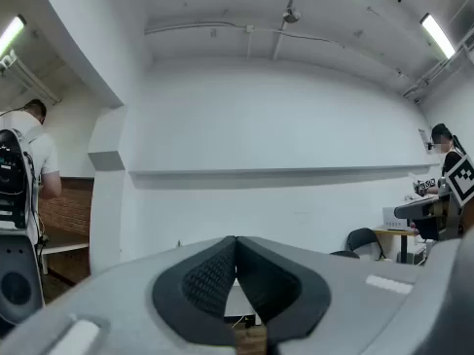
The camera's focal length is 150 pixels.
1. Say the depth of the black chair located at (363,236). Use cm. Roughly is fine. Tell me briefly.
Around 126 centimetres.
